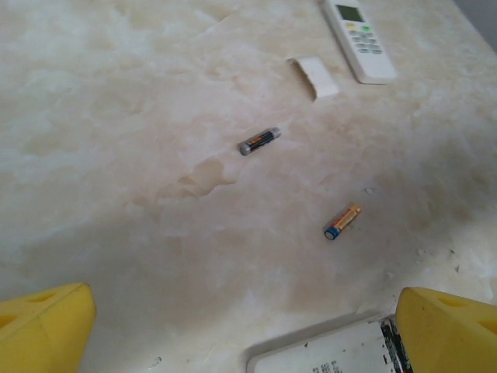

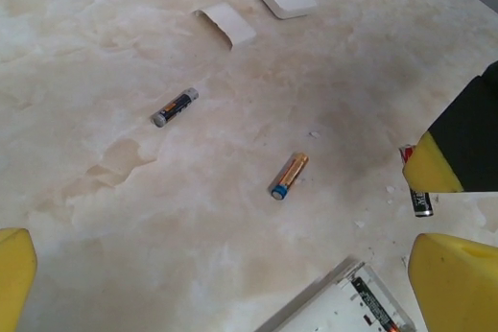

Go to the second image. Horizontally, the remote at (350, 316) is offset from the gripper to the right.
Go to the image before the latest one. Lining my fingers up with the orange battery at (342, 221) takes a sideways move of 82 mm to the right.
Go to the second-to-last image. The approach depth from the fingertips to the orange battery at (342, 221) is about 150 mm.
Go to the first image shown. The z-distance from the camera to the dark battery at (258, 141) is 259 mm.
